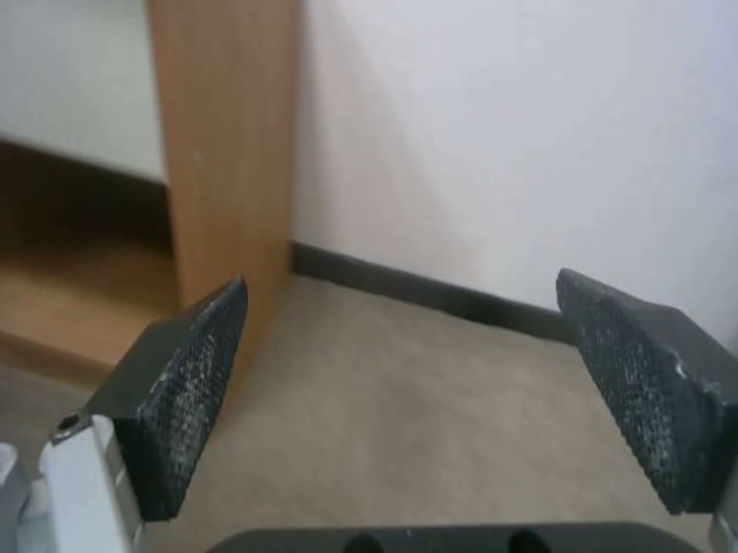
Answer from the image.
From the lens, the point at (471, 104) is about 23 in away.
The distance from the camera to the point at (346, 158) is 26 in.
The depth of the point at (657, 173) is 23 in.
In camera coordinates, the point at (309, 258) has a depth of 29 in.
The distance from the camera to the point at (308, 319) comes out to 27 in.
